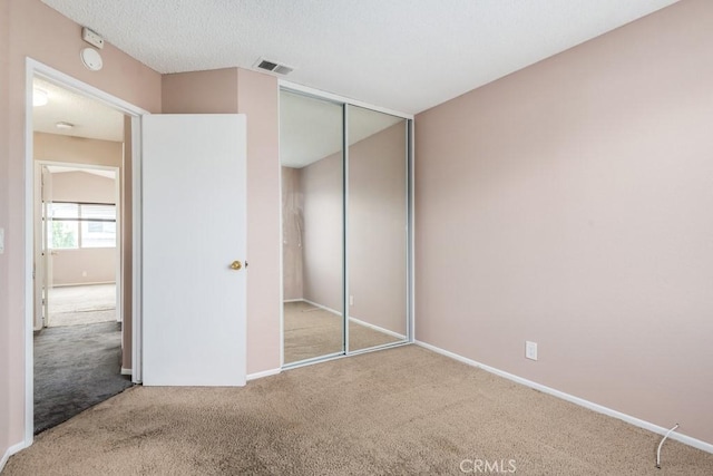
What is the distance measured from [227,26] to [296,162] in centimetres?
123

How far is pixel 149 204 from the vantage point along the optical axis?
2691mm

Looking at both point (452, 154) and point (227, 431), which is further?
point (452, 154)

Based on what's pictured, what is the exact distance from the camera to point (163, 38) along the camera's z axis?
240cm

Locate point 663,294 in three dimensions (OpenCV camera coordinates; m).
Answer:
(1.78, 0.33, 2.09)

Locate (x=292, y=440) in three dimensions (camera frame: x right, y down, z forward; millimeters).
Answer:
(-362, 1145, 2035)

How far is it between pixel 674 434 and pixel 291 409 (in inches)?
89.0

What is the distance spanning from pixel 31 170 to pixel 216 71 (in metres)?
1.45

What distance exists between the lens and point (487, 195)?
3092 mm

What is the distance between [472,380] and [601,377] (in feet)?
2.89

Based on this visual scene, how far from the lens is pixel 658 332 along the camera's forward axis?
6.91ft

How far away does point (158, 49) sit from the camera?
2547 mm

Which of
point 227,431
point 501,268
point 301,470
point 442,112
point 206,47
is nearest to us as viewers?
point 301,470

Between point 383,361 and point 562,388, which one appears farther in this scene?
point 383,361

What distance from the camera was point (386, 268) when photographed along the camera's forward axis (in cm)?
384

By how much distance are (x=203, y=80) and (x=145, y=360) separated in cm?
222

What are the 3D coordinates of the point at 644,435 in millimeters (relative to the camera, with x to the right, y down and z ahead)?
(1673, 1145, 2094)

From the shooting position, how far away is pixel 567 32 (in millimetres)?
2309

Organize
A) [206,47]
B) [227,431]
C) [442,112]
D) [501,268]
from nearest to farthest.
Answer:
[227,431] → [206,47] → [501,268] → [442,112]

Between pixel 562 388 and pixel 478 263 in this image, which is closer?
pixel 562 388

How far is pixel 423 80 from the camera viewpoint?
304cm

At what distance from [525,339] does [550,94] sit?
185 centimetres

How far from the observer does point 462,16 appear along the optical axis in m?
2.14
